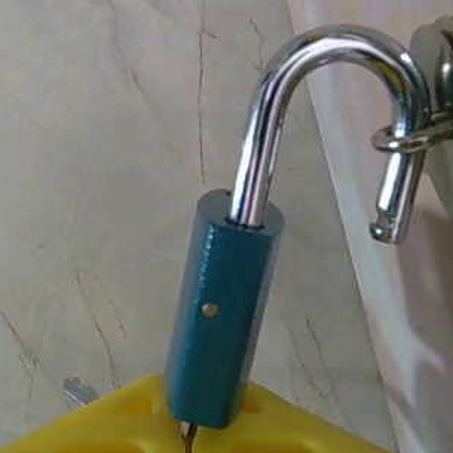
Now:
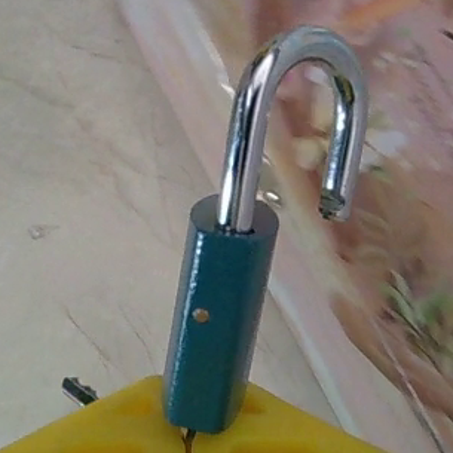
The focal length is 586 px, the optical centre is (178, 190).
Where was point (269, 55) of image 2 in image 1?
moved
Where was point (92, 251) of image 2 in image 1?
[40, 154]
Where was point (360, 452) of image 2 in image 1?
on the gripper
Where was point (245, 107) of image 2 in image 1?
moved
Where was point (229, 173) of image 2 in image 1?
moved
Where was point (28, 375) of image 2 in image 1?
out of view
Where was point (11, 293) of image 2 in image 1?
out of view
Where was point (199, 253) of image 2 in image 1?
moved
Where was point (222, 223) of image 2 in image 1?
moved
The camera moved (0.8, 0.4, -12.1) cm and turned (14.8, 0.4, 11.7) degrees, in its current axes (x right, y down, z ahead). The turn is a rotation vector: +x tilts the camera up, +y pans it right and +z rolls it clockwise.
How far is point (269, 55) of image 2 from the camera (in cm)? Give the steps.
Match in image 1: it moved, so can't triangulate
Estimated depth ≈ 6.5 cm
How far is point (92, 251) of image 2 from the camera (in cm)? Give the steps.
Match in image 1: (40, 154)
Lens distortion: small
With the camera's turn undone = (40, 154) rotated by (-14.8, -0.4, -11.7) degrees = (43, 336)
Parallax in y = 336 − 251 = 85 px
Pixels from centre = 336 − 190 = 146 px
Depth = (focal length × move down − pixels from centre × move ahead) / parallax = (586 × 0.4 − 146 × (-12.1)) / 85 = (234.4 − (-1766.6)) / 85 = 2001 / 85 = 23.5 cm
